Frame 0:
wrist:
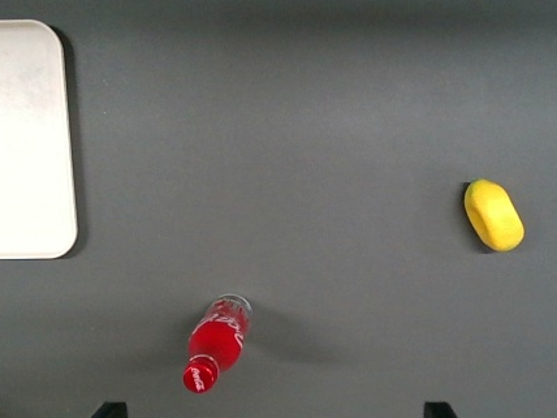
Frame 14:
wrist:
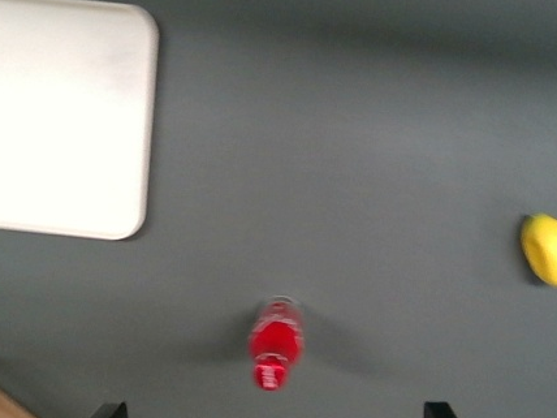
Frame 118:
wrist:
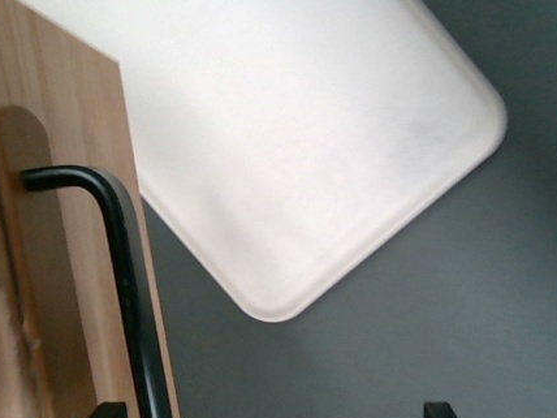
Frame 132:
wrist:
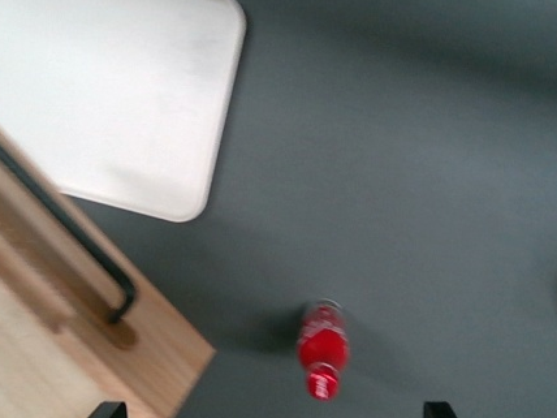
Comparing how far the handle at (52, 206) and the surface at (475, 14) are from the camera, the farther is the surface at (475, 14).
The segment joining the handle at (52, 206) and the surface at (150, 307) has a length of 0.124 metres.
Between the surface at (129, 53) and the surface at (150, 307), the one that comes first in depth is the surface at (150, 307).
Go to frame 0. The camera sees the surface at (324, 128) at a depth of 0.586 metres.
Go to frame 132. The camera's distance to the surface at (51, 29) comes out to 0.610 metres.
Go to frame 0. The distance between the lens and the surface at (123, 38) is 0.586 metres.
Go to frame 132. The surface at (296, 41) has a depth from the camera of 0.590 metres.
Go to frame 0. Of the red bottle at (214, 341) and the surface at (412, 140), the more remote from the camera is the surface at (412, 140).
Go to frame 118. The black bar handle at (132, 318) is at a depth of 0.163 metres.
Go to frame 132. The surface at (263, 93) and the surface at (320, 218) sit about 0.163 metres from each other.
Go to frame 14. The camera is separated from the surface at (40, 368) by 0.633 metres.
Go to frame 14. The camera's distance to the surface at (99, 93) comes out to 0.605 metres.
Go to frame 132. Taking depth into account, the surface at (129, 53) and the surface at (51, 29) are 0.096 metres apart.
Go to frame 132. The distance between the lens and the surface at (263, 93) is 0.600 metres.
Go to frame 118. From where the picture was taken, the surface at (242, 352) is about 0.443 metres away.
